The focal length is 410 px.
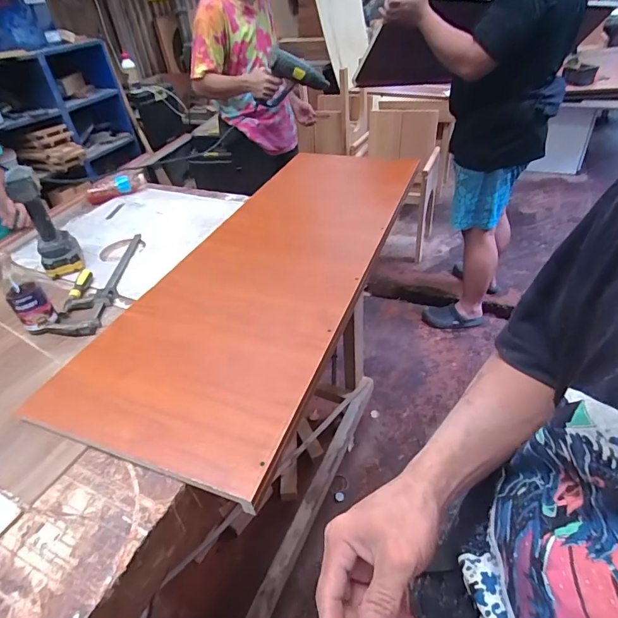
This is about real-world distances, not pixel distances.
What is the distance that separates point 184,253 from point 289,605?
0.979 meters

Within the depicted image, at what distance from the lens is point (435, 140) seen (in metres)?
2.568

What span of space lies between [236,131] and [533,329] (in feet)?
5.358

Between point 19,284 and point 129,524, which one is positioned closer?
point 129,524

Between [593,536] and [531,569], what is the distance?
67 mm

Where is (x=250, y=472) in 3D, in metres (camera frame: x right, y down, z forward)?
(-0.076, 0.211, 0.531)

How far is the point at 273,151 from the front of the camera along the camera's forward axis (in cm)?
190.6

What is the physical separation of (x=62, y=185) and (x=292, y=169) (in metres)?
1.366

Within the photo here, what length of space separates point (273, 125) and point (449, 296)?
4.173 ft

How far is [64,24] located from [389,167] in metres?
2.032

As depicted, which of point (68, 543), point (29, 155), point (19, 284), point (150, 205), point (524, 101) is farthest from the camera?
point (29, 155)

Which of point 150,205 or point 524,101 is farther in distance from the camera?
point 524,101

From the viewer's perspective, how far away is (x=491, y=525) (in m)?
0.397

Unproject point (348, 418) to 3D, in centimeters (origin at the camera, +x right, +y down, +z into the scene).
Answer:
(12.9, 35.7, 133.6)

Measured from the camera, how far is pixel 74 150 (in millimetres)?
2019

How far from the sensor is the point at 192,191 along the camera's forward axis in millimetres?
1300

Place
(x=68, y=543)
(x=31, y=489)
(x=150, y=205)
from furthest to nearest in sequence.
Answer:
(x=150, y=205), (x=31, y=489), (x=68, y=543)

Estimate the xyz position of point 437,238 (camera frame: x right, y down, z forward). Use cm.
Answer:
(79.6, -43.6, 254.1)

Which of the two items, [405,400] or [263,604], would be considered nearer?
[263,604]

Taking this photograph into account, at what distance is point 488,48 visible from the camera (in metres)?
1.400

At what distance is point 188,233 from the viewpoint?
3.547ft

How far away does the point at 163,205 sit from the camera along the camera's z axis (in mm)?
1210

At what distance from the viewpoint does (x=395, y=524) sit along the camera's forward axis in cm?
31.0
